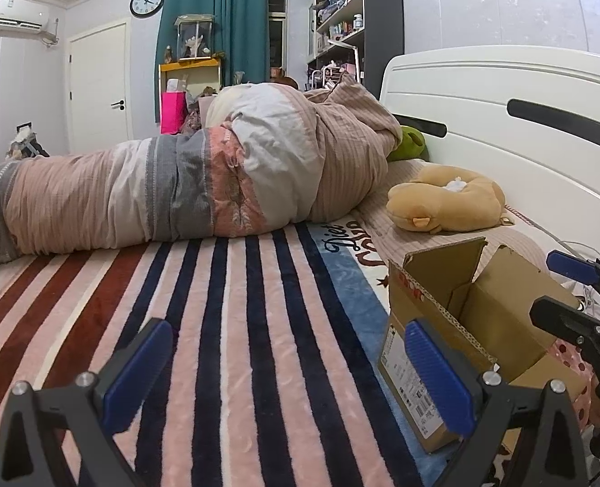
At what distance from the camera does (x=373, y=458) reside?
221 millimetres

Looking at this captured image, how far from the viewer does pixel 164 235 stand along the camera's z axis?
58.4cm

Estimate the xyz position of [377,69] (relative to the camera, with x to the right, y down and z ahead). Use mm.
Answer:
(437, -961, 1273)

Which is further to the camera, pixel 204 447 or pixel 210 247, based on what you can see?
pixel 210 247

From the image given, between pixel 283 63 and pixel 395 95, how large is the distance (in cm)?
188.1

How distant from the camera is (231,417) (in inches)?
10.43

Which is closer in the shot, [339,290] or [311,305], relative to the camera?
[311,305]

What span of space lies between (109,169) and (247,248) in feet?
1.232

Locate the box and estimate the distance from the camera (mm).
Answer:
(484, 317), 296 mm

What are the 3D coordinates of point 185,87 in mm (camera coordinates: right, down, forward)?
(-1114, -1529, 2233)

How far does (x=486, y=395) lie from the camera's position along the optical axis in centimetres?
6.0

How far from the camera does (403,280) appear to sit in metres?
0.237

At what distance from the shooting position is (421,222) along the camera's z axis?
487 millimetres

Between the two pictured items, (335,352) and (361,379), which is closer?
(361,379)

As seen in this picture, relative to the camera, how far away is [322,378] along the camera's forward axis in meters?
0.324

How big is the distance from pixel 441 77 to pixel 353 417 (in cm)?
113.2

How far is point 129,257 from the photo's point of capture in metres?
0.547

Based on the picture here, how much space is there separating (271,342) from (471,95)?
955 millimetres
